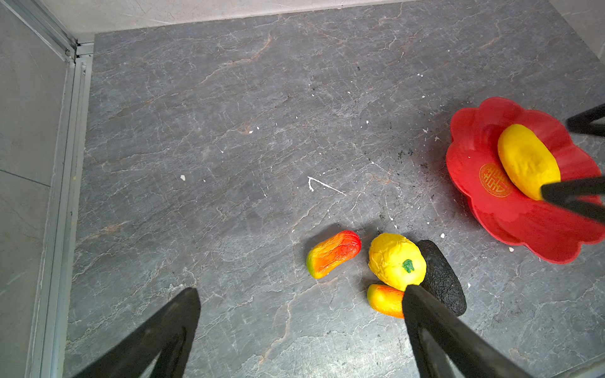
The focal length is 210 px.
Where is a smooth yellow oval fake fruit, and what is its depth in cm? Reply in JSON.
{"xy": [528, 160], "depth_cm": 33.4}
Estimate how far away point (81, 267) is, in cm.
28.9
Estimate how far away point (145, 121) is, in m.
0.37
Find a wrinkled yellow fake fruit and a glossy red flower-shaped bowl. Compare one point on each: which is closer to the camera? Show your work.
Wrinkled yellow fake fruit: at (398, 264), depth: about 26.1 cm
Glossy red flower-shaped bowl: at (521, 221), depth: about 34.0 cm
Depths: 26.1 < 34.0
Answer: wrinkled yellow fake fruit
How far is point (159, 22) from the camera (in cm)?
44.4
